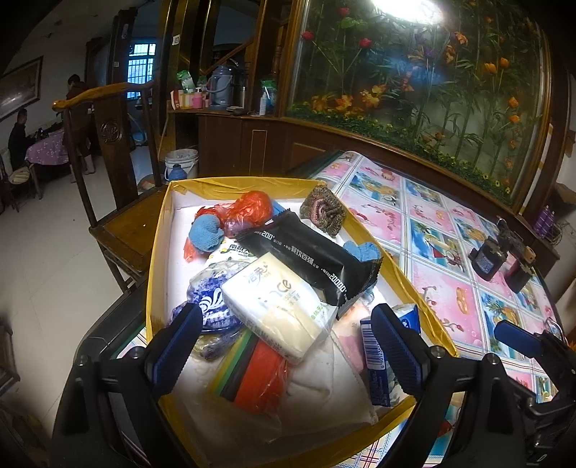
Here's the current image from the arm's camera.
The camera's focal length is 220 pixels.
Distance (the yellow box at (156, 252), the spot at (406, 157)) = 1384 mm.
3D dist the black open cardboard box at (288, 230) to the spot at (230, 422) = No black open cardboard box in view.
the spot at (402, 348) observed depth = 73 mm.
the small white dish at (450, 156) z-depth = Small white dish not visible.
